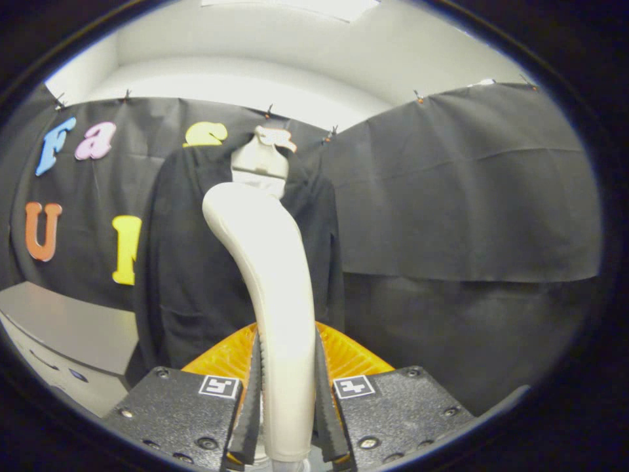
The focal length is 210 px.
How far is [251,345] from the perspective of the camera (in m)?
0.10

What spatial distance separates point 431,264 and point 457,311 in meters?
0.14

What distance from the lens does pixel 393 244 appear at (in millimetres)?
462

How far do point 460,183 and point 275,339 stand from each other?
430mm

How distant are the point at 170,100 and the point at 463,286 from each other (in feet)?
3.54

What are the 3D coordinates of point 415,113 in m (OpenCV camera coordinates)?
(0.267, -0.355, 0.399)

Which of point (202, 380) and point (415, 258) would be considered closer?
point (202, 380)

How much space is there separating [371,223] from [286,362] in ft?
1.53

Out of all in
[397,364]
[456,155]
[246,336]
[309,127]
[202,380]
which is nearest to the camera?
[202,380]

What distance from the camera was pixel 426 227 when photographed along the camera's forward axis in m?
0.40

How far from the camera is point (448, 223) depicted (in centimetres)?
35.9

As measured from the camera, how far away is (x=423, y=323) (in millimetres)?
392

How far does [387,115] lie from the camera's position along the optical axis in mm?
473

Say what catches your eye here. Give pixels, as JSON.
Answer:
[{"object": "garment steamer", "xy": [267, 275]}]

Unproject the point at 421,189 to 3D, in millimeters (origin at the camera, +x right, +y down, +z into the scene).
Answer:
(237, -117, 409)

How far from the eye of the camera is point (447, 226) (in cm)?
36.1

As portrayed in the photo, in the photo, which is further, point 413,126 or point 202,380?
point 413,126

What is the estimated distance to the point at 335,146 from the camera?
66.0cm
